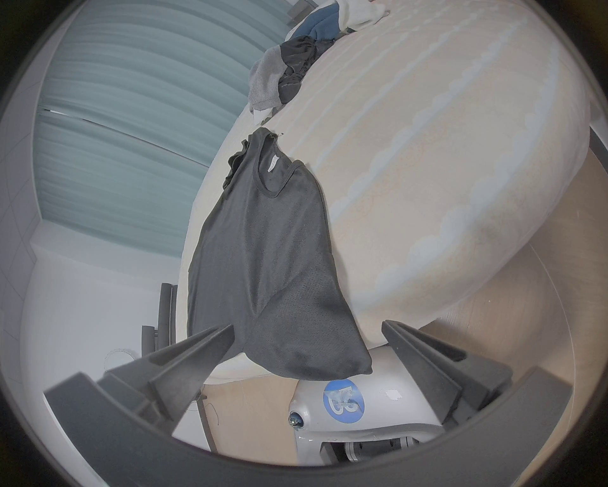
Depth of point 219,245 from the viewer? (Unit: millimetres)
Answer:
That's 349 mm.
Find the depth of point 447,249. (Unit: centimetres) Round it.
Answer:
8 cm, roughly.
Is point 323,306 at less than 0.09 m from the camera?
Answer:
No.
